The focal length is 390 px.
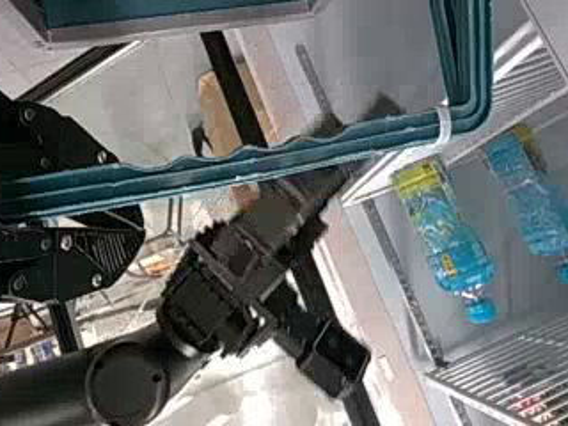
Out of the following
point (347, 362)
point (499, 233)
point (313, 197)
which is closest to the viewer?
point (313, 197)

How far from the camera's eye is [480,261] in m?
0.464

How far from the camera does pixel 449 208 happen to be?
475 mm

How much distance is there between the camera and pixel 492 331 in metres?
0.619

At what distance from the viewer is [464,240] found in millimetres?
469

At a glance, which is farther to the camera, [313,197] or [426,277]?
[426,277]

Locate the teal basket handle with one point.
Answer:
(244, 165)

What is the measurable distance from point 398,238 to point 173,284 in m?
0.399

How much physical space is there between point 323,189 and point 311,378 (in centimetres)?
16.8

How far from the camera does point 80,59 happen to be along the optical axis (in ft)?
2.566

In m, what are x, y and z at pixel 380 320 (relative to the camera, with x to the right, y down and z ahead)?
(0.151, 0.169, 0.613)

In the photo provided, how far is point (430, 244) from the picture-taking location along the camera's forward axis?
0.490m

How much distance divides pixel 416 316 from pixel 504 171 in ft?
0.814

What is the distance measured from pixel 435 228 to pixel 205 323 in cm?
30.0

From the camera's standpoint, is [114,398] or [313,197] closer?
[313,197]

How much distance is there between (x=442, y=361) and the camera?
0.597m

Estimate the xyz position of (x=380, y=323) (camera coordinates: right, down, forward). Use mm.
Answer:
(151, 174, 611)

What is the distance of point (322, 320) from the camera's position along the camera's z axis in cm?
33.5
